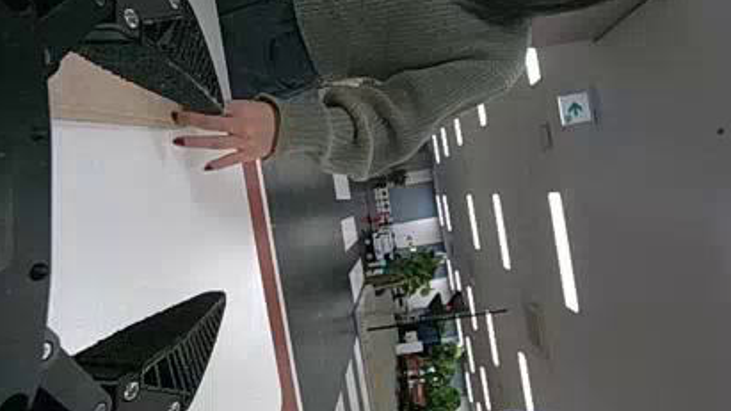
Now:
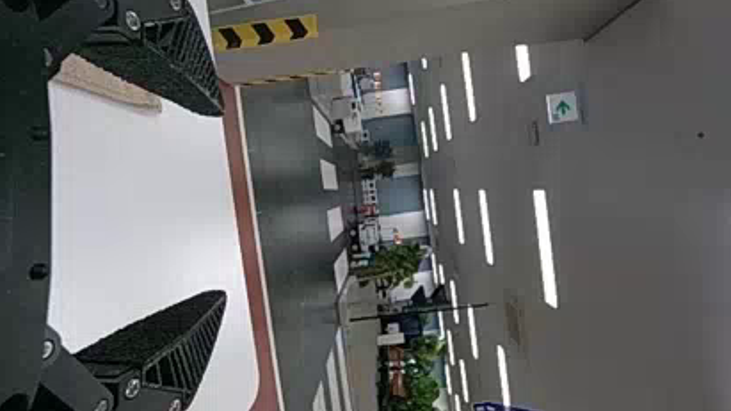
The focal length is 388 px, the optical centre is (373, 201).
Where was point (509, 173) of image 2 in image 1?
[523, 176]
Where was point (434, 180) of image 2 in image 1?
[447, 186]
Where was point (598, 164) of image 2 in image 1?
[614, 165]
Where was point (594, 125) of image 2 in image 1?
[608, 125]
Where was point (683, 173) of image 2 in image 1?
[704, 171]
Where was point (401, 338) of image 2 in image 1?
[419, 347]
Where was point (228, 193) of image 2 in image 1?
[246, 213]
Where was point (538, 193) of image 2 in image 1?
[553, 196]
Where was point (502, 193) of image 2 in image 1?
[516, 197]
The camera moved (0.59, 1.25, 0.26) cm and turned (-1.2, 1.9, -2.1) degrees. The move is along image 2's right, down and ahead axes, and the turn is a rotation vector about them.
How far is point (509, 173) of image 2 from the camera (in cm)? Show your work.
Match in image 1: (523, 176)
Lens distortion: small
Without the rotation = (523, 176) rotated by (1.2, -1.9, 2.1) degrees = (510, 173)
Disparity in x = 510 - 509 = 1 px, too small to triangulate
Depth by eye ≈ 503.6 cm
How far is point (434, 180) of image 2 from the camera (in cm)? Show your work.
Match in image 1: (447, 186)
Lens distortion: small
Without the rotation = (447, 186) rotated by (1.2, -1.9, 2.1) degrees = (434, 180)
Disparity in x = 434 - 434 = 0 px, too small to triangulate
Depth by eye ≈ 948.7 cm
